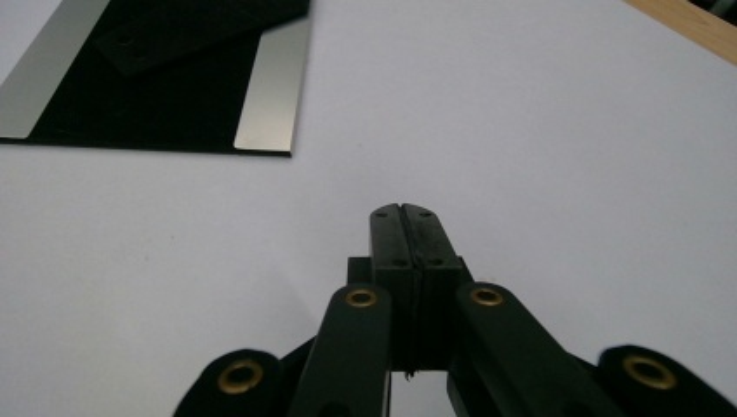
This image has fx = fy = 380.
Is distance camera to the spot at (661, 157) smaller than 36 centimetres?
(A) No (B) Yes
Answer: (B)
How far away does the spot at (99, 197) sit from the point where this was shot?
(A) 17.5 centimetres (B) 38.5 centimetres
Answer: (A)
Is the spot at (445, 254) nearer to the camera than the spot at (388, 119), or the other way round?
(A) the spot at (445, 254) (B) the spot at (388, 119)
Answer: (A)
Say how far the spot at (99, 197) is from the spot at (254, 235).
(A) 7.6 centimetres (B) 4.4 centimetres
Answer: (A)
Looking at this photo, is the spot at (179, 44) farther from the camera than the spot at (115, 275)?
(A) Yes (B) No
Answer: (A)
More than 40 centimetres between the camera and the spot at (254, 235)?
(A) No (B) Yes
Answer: (A)
